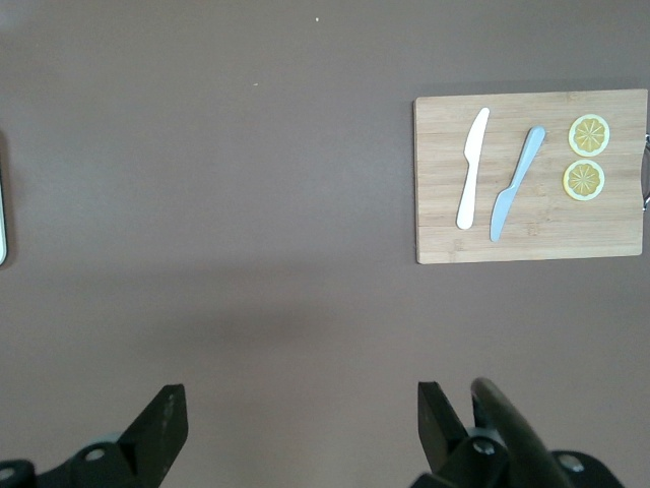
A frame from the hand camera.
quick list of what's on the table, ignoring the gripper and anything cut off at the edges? board, two knives, two lemon slices
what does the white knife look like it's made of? plastic, by the look of it
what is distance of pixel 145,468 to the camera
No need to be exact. 0.12 meters
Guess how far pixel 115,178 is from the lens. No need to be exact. 0.58 meters
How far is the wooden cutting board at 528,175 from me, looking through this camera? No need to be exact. 0.56 meters
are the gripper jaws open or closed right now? The jaws are open, with a wide gap between them.
